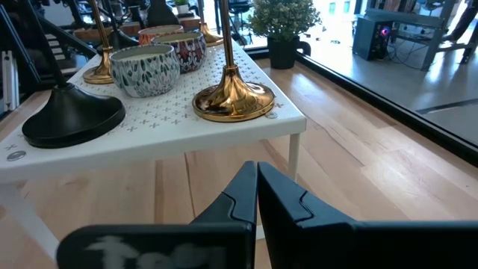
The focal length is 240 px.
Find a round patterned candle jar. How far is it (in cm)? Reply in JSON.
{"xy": [145, 64], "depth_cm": 19.4}
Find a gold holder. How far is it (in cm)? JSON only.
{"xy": [97, 75], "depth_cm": 25.9}
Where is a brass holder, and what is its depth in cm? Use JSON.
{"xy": [234, 101], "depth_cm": 17.5}
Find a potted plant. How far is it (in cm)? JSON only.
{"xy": [282, 18], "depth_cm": 55.6}
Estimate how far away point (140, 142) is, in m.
0.158
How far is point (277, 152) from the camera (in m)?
0.364
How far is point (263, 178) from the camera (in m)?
0.089
